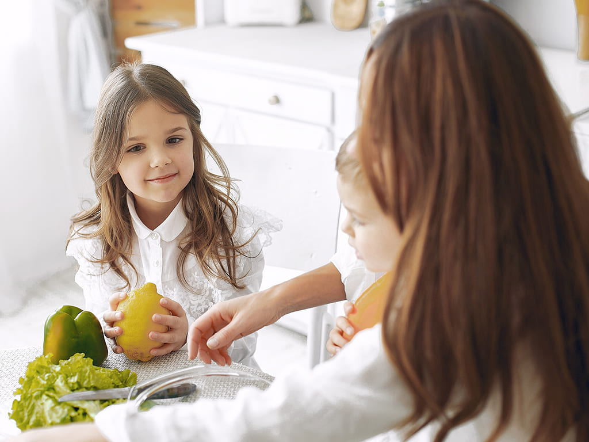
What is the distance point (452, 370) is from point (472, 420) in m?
0.11

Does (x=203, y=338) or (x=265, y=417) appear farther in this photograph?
(x=203, y=338)

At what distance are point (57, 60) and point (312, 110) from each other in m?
1.22

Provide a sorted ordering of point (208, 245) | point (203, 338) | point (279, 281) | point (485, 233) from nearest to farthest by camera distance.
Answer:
1. point (485, 233)
2. point (203, 338)
3. point (208, 245)
4. point (279, 281)

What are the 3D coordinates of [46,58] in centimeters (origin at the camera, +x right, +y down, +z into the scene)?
(-95, -62, 244)

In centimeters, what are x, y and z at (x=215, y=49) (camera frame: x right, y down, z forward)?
(-25, -53, 199)

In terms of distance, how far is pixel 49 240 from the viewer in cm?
262

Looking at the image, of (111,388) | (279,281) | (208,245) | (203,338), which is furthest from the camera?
(279,281)

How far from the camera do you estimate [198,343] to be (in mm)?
875

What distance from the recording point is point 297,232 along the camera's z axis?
1.34 m

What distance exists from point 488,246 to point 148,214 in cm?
89

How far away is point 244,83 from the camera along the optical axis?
6.25 ft

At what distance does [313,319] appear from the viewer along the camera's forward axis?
1.45 meters

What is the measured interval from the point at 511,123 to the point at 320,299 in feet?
2.01

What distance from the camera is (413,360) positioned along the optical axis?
0.49 metres

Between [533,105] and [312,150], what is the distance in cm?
84

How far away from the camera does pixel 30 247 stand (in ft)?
8.38

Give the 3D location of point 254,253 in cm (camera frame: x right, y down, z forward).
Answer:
(-8, 7, 128)

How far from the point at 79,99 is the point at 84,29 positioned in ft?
0.88

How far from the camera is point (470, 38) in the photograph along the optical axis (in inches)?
18.4

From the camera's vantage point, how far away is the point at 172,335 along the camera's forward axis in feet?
2.87

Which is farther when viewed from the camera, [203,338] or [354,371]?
[203,338]

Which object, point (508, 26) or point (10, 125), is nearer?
point (508, 26)
